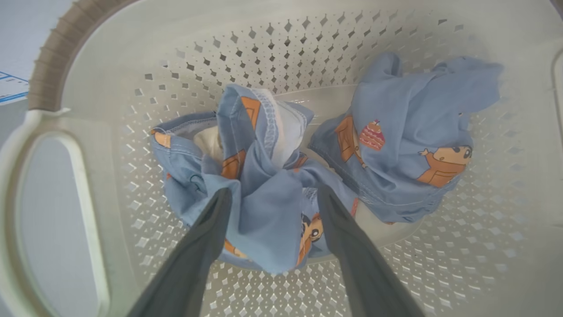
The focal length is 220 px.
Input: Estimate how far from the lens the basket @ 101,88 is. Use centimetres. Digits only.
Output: 11.6
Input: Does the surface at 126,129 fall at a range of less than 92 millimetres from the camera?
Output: No
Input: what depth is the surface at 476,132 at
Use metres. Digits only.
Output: 0.158
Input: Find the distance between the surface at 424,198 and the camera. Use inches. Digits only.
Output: 6.5
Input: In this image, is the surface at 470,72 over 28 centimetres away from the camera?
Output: No
